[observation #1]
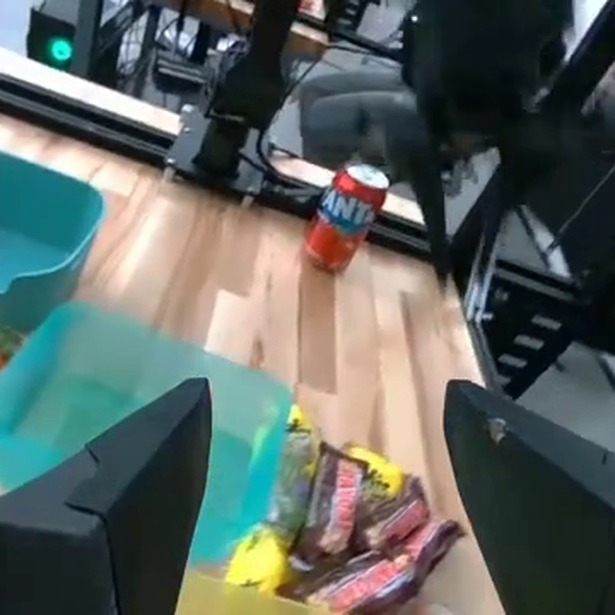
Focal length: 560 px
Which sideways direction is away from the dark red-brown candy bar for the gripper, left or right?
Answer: left
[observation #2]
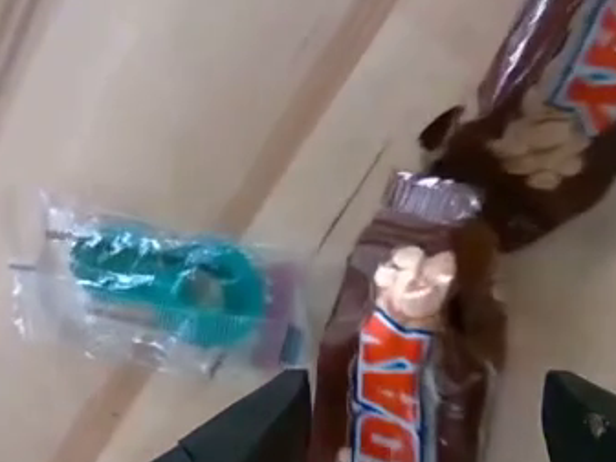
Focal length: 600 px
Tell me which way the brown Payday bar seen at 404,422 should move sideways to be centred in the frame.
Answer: left
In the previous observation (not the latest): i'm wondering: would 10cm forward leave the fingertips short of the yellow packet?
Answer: yes
